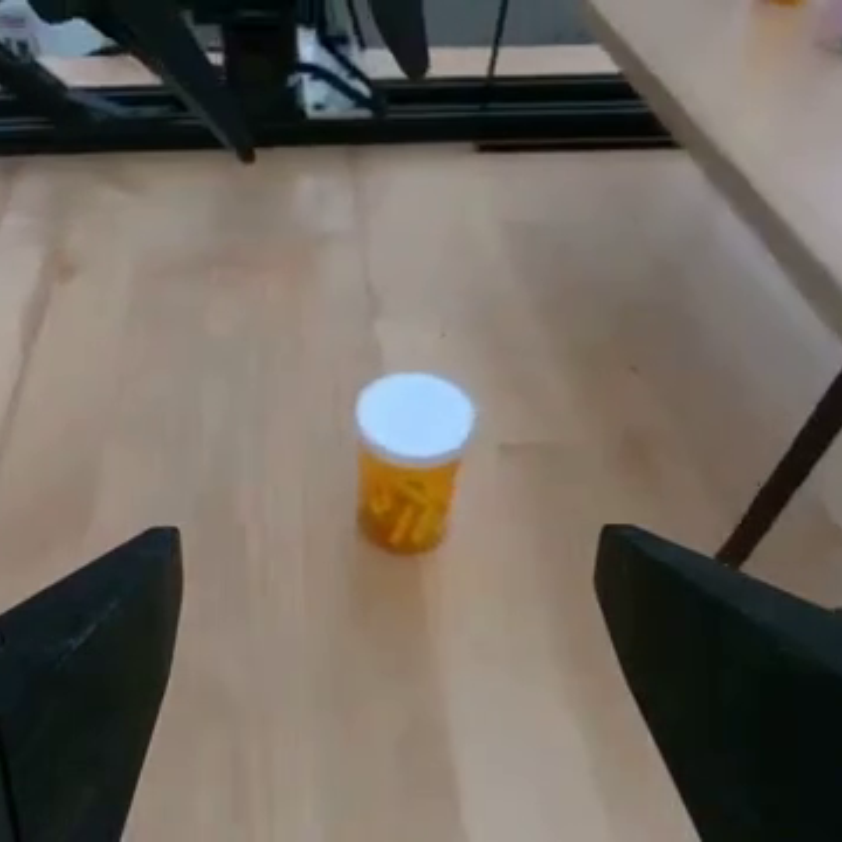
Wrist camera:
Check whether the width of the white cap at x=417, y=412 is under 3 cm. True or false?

false

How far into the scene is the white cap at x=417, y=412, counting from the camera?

I'd say 28 cm.

